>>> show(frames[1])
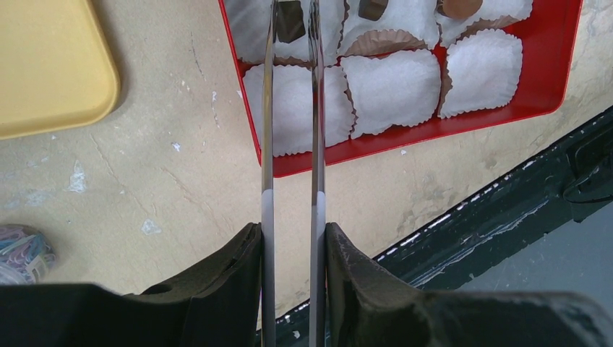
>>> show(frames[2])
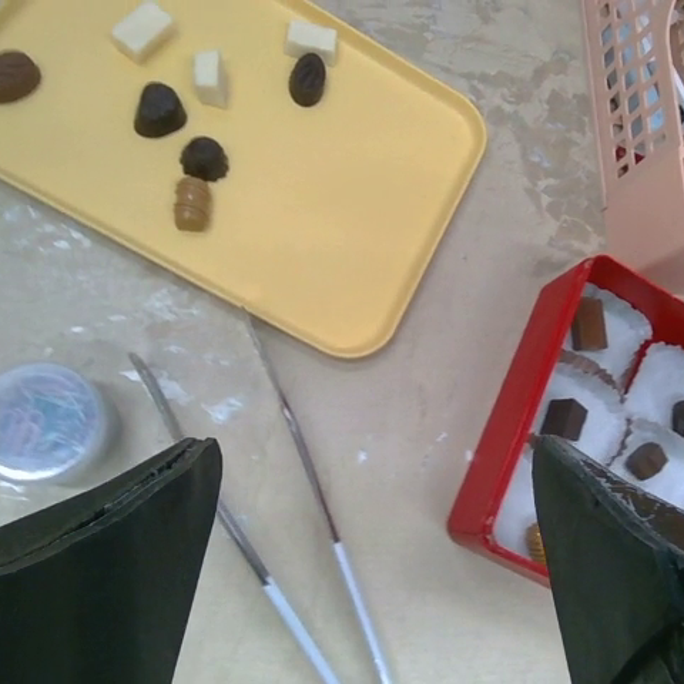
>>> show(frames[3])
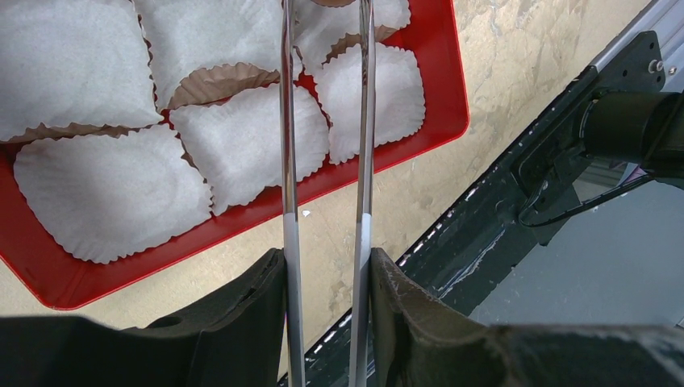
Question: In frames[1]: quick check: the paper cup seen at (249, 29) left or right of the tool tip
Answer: The paper cup seen at (249, 29)? left.

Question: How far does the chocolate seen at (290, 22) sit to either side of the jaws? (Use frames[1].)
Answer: Something like 0.007 metres left.

